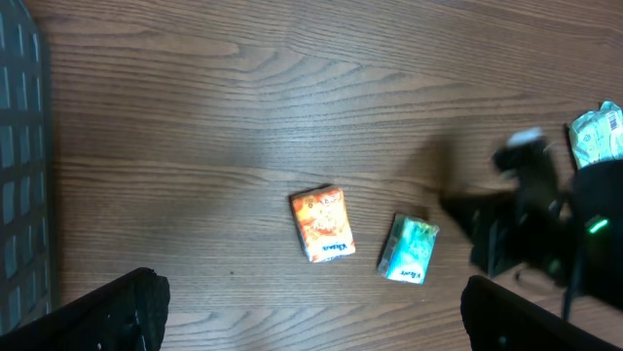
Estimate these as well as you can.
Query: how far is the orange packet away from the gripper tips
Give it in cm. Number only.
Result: 23
